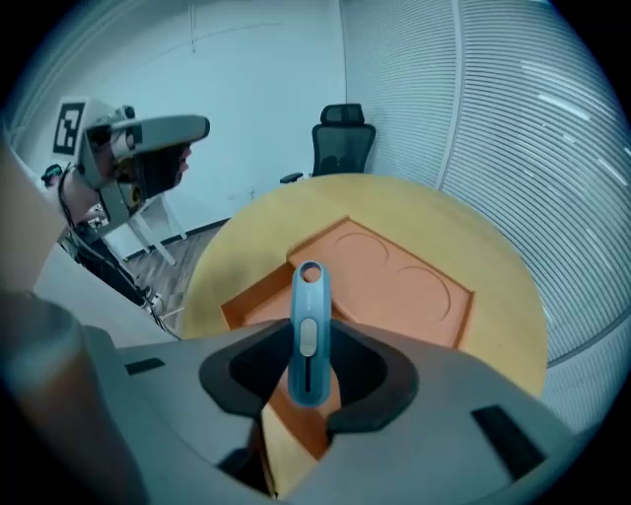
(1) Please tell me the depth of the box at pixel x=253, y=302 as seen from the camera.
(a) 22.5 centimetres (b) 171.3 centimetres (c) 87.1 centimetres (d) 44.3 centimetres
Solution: (a)
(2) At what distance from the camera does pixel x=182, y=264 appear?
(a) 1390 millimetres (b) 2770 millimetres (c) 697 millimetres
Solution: (a)
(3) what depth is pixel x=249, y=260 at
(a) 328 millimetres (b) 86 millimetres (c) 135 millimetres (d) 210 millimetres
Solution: (a)
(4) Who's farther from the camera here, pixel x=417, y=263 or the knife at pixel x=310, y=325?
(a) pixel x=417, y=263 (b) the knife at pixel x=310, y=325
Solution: (a)
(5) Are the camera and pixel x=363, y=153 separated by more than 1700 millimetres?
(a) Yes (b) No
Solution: (b)
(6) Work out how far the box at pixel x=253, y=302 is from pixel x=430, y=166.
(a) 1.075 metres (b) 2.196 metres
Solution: (a)
